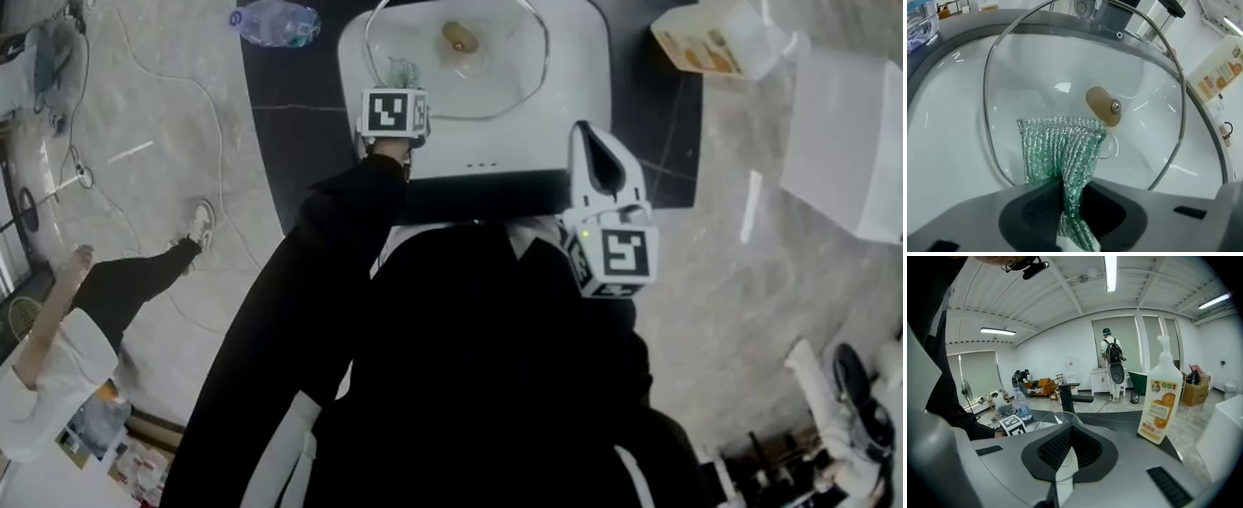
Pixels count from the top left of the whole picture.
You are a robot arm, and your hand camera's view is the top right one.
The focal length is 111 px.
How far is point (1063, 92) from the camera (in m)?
0.163
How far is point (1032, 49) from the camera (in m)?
0.113
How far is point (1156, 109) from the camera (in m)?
0.242
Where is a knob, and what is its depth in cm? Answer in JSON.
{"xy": [1103, 106], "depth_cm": 15.4}
